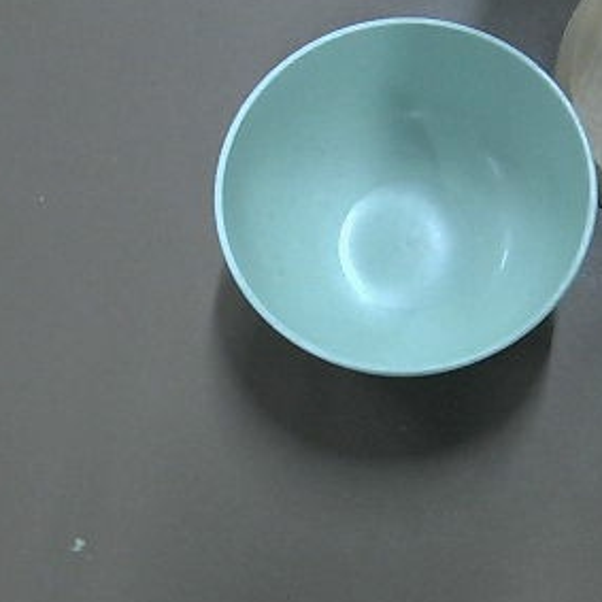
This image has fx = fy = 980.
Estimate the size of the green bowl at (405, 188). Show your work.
Real size ~ 13.3 cm
Opposite edges: (215, 196), (596, 196)
Apparent size = 596 - 215 = 381 px
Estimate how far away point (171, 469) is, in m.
0.387
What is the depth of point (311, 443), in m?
0.385
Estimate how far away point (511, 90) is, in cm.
36.0
